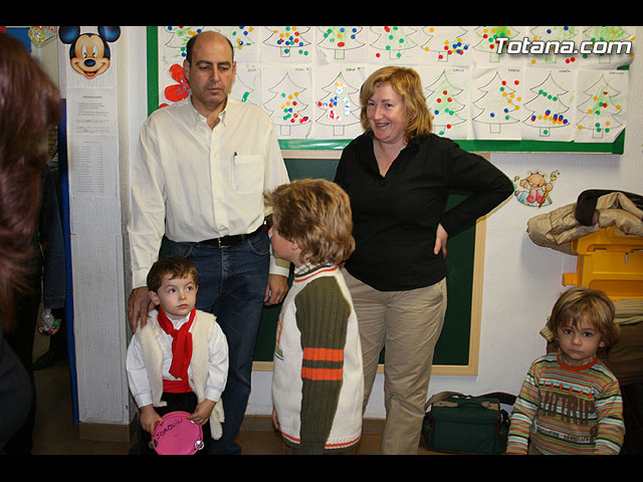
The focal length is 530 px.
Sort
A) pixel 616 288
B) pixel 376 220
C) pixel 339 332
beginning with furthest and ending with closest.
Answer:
pixel 616 288 > pixel 376 220 > pixel 339 332

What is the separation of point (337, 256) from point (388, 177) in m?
0.56

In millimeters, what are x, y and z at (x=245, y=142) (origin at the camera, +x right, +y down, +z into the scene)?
(-319, -416, 2242)

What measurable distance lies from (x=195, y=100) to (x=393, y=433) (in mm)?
1561

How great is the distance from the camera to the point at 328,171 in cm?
268

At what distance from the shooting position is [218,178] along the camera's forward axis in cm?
217

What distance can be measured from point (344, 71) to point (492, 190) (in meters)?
0.96

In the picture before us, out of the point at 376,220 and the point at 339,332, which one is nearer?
the point at 339,332

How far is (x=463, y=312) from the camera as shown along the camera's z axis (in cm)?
275

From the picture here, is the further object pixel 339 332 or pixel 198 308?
pixel 198 308

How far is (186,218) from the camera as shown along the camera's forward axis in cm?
216

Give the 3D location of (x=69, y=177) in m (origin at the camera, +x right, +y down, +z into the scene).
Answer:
(-1.20, -0.30, 2.54)

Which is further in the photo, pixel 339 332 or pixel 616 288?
pixel 616 288

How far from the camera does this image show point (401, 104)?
1.99 meters

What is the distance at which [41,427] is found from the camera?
2777 millimetres

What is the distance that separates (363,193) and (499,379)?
144 centimetres

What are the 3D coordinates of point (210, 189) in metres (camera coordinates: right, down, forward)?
(-0.45, -0.21, 2.16)

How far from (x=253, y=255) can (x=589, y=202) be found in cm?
149

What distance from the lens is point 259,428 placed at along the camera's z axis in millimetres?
2844

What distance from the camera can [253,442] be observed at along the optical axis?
2.72 m

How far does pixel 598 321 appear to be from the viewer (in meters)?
1.97

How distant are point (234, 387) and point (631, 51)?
7.93ft

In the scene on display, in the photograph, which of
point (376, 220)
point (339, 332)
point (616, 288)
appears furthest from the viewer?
point (616, 288)
